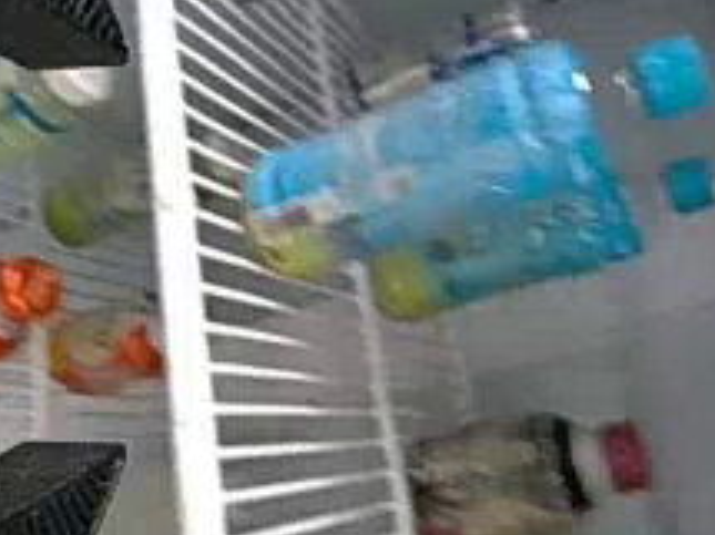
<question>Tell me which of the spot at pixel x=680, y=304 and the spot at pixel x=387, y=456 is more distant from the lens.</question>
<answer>the spot at pixel x=680, y=304</answer>
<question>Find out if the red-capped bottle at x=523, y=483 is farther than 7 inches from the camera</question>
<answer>yes</answer>
